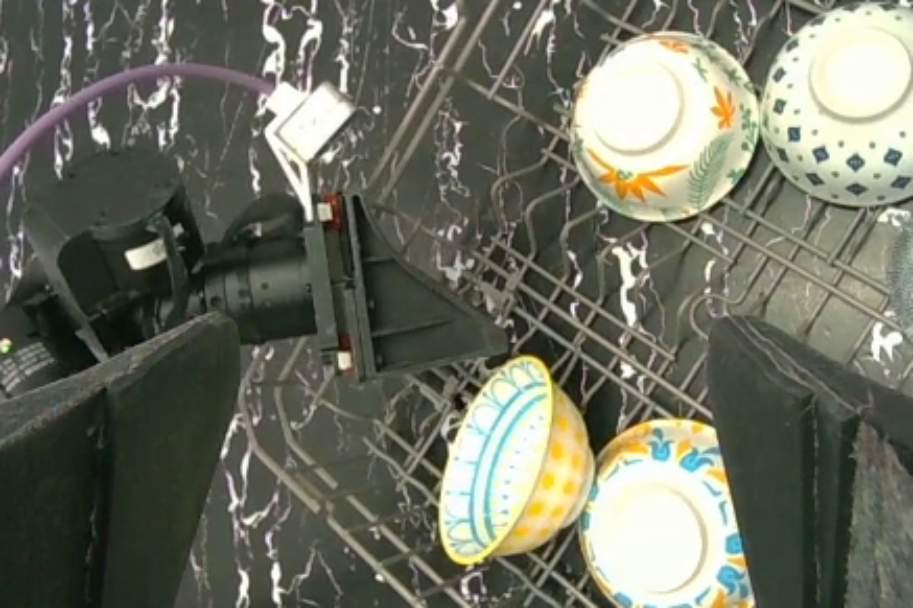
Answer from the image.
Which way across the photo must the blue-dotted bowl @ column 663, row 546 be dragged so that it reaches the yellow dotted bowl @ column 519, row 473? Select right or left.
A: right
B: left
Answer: B
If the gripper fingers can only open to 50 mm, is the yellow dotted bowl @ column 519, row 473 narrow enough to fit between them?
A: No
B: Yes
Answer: A
